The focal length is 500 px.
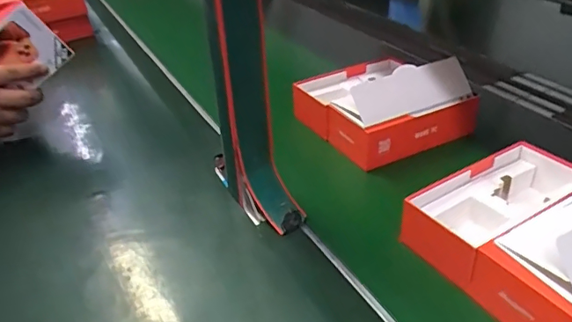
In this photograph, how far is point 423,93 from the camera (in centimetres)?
63.6

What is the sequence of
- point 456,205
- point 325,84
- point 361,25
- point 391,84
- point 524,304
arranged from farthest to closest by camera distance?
point 361,25 → point 325,84 → point 391,84 → point 456,205 → point 524,304

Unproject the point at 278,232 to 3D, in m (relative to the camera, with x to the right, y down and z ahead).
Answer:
(-0.008, 0.076, 0.524)

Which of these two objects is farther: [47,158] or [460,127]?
[47,158]

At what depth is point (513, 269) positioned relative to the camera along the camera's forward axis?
1.298 feet

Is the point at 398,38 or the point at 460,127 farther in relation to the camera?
the point at 398,38

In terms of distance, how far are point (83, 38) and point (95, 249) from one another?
31.74 inches

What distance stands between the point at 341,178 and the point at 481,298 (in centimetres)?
28.4

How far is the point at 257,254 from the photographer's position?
0.50 m

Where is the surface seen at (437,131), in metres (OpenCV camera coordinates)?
(0.199, -0.039, 0.652)

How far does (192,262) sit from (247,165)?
11.4cm

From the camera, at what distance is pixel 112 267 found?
0.50 metres

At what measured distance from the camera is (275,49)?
1129 mm

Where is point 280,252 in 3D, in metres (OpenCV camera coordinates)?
(-0.006, 0.092, 0.503)

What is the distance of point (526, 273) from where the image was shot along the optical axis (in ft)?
1.27

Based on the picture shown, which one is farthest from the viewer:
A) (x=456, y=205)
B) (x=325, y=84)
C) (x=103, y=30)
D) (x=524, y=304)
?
(x=103, y=30)

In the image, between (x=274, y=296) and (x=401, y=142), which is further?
(x=401, y=142)

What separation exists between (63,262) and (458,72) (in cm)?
53.3

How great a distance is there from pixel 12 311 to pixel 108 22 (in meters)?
0.83

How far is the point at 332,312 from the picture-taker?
0.43 metres

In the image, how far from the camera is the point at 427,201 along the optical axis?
1.615ft

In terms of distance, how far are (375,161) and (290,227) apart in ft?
0.53

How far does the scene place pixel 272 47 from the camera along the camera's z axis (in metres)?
1.13
